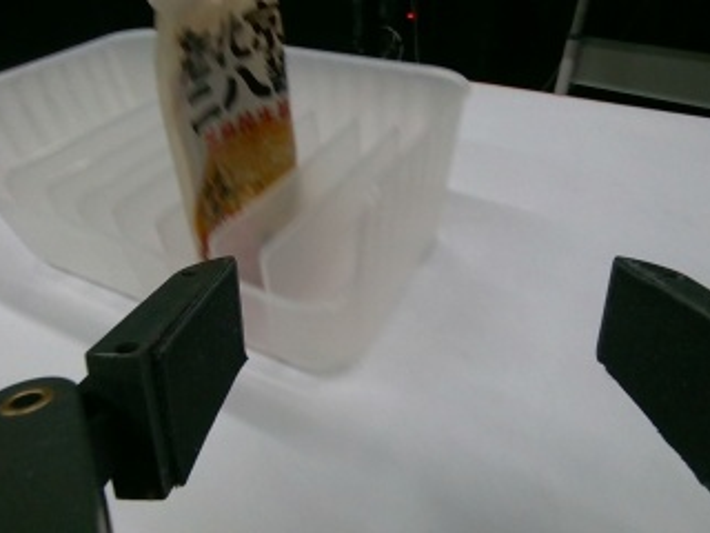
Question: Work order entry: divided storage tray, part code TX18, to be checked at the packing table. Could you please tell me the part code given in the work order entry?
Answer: TX18

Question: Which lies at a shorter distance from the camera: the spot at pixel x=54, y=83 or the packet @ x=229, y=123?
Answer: packet @ x=229, y=123

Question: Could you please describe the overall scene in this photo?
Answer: A translucent white plastic container with dividers sits on a white surface, holding a single packet printed with dark characters and an orange-brown area. Two dark gripper jaws reach in from the left and right edges of the view. The background behind the table is mostly dark.

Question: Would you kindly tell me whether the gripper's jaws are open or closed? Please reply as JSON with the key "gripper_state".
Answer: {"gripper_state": "open"}

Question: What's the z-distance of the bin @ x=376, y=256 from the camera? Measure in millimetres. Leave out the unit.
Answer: 182

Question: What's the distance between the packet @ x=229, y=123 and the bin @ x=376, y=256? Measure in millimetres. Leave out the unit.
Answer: 81

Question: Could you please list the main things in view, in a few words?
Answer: Divided plastic container, printed packet, gripper jaws, white tabletop

